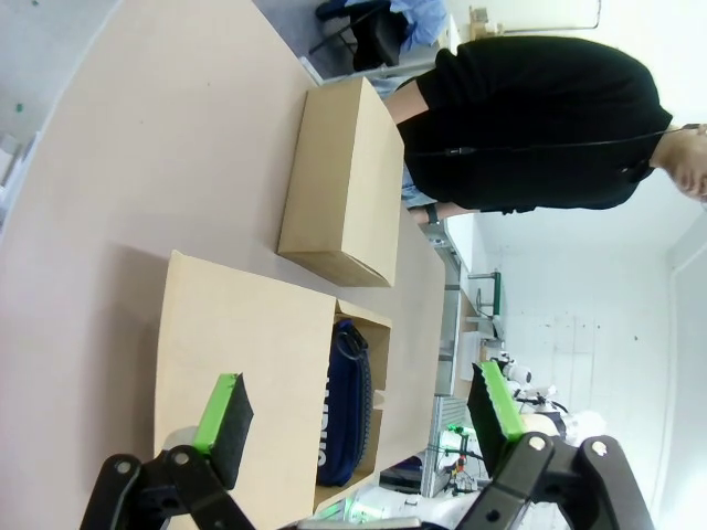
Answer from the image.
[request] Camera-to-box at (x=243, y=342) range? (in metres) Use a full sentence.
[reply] Measured from the camera, the box at (x=243, y=342) is 0.32 meters away.
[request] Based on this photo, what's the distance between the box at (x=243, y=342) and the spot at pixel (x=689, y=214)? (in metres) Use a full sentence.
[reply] The 3D distance between the box at (x=243, y=342) and the spot at pixel (x=689, y=214) comes to 4.00 meters.
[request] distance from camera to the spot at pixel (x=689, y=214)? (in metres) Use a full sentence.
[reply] The spot at pixel (x=689, y=214) lies at roughly 2.70 meters from the camera.
